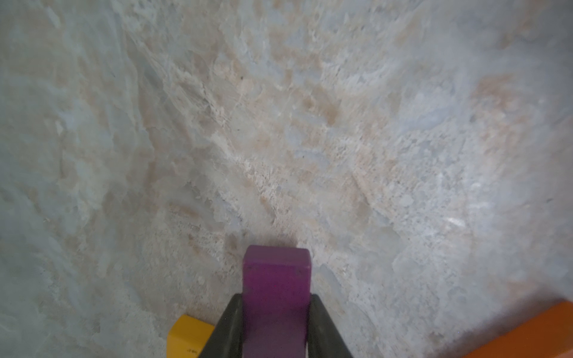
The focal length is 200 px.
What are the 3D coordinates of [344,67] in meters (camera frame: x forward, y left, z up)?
(0.081, -0.027, 0.046)

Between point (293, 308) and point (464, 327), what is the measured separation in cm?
8.5

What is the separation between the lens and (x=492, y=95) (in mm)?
74

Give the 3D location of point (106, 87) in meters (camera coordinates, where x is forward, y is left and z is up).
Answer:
(0.104, 0.090, 0.050)

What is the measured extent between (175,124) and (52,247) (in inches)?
5.22

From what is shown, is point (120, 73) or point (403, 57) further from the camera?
point (120, 73)

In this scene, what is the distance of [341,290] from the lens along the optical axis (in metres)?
0.103

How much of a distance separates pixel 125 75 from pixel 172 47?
1.18 inches

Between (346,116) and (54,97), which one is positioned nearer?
(346,116)

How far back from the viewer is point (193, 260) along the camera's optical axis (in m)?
0.117

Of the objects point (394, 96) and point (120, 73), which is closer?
point (394, 96)

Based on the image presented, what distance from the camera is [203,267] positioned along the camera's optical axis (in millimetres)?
117

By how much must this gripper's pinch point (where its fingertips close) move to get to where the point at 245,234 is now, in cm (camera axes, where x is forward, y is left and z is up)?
(1.1, 1.8, 2.7)

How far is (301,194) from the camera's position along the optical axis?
0.096 meters

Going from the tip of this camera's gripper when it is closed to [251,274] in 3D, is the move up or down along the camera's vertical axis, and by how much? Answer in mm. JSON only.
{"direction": "up", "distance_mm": 18}

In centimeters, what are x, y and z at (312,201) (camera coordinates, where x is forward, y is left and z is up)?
(9.6, -1.6, -0.6)

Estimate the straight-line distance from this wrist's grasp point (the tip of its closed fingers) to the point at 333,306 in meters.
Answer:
0.032

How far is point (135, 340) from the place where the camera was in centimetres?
14.3

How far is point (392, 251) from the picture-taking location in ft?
0.306

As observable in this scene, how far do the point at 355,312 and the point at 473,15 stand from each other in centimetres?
12.5

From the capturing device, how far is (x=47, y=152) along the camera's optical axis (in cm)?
12.2

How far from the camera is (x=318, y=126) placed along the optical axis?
3.47 inches

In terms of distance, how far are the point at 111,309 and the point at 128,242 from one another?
0.189 feet

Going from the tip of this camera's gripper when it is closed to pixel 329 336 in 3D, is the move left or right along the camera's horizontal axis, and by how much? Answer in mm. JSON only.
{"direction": "right", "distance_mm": 17}

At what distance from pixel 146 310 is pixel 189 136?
11.5 centimetres
